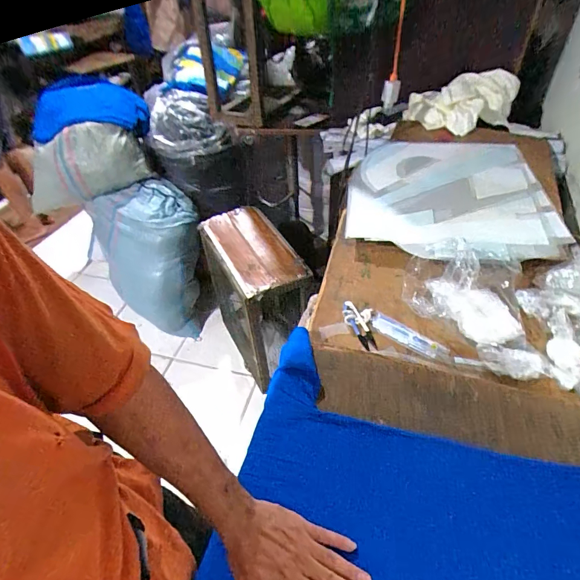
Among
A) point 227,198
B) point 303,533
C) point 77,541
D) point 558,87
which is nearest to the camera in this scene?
point 77,541

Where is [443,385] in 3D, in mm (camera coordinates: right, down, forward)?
(260, 162, 643)

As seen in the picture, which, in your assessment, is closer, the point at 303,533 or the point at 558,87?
the point at 303,533

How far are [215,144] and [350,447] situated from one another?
1414mm

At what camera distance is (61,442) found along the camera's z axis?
0.264 meters

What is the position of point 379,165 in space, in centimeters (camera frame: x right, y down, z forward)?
(26.8, -37.5, 114.0)

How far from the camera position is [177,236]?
160.0 cm

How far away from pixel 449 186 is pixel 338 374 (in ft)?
2.078

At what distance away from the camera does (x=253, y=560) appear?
427 millimetres

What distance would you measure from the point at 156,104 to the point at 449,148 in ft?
3.977

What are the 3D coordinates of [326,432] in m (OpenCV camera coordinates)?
(0.057, 0.222, 0.588)

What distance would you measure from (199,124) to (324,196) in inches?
31.27

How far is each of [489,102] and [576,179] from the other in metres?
0.420

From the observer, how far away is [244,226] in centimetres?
142.6

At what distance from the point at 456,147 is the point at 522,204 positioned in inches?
10.82

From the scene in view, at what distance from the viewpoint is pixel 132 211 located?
5.185 ft

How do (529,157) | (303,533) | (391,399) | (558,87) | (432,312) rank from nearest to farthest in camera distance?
(303,533) < (391,399) < (432,312) < (529,157) < (558,87)

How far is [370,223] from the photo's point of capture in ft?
3.313

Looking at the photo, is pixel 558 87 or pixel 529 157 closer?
pixel 529 157

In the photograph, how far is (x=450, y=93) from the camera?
3.962ft

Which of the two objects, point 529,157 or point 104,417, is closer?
point 104,417

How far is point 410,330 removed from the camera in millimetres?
759

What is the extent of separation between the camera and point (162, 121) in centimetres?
159.4
